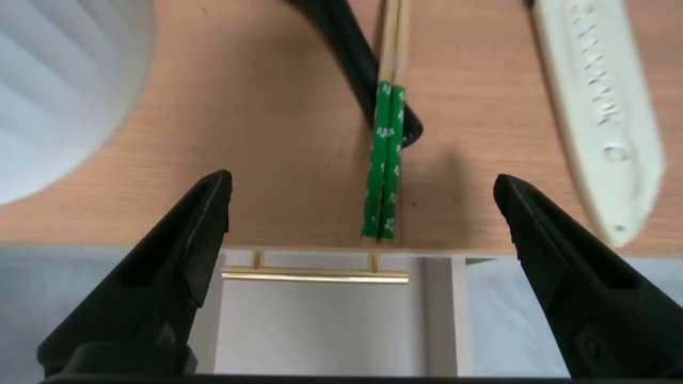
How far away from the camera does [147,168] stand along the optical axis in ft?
0.618

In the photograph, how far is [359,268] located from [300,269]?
0.168ft

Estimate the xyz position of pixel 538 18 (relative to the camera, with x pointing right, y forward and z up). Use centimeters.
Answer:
(12.4, 21.7, 10.8)

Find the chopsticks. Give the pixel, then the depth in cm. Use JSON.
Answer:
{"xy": [383, 160], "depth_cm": 18.1}

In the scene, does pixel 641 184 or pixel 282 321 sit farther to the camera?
pixel 282 321

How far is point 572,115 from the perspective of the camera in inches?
7.70

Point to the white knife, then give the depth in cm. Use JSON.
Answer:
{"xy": [603, 117], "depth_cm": 19.6}

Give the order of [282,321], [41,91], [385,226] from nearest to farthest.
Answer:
[41,91]
[385,226]
[282,321]

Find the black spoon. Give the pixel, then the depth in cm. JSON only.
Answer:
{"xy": [347, 48], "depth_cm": 19.7}

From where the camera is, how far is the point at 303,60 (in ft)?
0.701

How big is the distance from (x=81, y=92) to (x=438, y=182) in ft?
0.567

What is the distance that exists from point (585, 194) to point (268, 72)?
192 mm

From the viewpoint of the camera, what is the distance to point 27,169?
0.470ft

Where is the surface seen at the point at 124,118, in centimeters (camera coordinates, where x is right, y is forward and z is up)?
(-10.6, 17.0, 3.6)

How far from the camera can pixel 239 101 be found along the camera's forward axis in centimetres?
20.4

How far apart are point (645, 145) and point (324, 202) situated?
7.31 inches

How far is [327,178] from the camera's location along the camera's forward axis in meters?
0.190

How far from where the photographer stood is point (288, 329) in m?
0.547

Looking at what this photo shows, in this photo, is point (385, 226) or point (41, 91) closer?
point (41, 91)

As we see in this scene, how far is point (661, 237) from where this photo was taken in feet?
0.625
